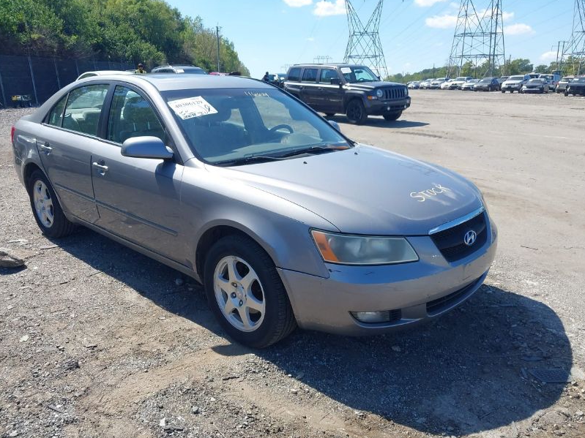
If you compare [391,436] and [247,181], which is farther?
[247,181]

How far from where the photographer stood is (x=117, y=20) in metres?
48.1

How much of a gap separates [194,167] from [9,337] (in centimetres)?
177

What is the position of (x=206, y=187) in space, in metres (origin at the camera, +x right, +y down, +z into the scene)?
(-0.58, -0.21, 3.30)

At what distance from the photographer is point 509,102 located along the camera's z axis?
30.6m

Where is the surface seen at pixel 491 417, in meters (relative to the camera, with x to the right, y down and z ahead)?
(1.08, 1.08, 2.65)

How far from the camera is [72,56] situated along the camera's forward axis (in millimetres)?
31564

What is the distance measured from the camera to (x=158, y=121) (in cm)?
379

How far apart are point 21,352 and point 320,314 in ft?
6.73

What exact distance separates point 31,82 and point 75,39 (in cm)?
718

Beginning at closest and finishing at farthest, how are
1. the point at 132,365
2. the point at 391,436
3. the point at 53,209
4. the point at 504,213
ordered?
the point at 391,436
the point at 132,365
the point at 53,209
the point at 504,213

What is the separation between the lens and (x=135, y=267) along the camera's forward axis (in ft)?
15.1

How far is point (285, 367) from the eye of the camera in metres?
3.10

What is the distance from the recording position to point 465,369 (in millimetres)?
3068

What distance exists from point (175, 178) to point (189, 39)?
7449cm

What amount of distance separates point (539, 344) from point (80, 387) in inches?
117

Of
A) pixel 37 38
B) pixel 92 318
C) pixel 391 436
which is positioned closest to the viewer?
pixel 391 436

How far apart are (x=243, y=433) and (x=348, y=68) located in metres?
16.2

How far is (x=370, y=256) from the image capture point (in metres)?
2.78

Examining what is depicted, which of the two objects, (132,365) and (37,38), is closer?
(132,365)

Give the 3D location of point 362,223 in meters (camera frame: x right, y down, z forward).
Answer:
(0.40, 0.03, 2.81)

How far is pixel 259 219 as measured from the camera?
298cm

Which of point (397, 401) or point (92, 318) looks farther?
point (92, 318)
